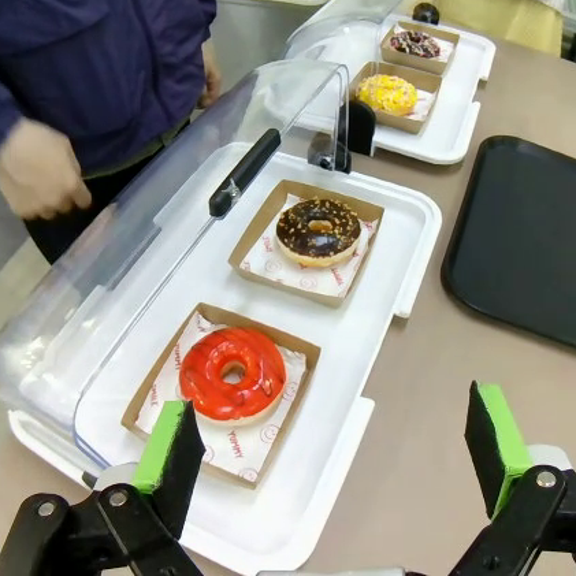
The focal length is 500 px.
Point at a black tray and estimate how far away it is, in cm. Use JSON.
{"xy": [545, 255], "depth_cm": 56.0}
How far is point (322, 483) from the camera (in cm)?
37.1
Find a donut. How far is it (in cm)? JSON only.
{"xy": [316, 230], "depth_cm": 53.1}
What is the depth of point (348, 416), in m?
0.409
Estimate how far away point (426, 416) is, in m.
0.433
